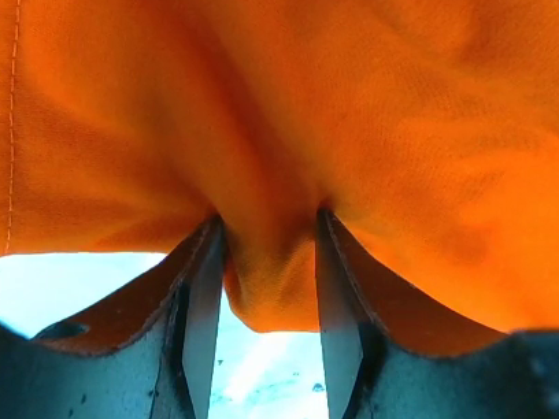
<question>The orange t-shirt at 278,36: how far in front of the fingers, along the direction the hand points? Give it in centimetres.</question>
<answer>1.6 cm</answer>
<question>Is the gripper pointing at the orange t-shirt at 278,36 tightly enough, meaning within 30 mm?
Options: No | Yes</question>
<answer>No</answer>
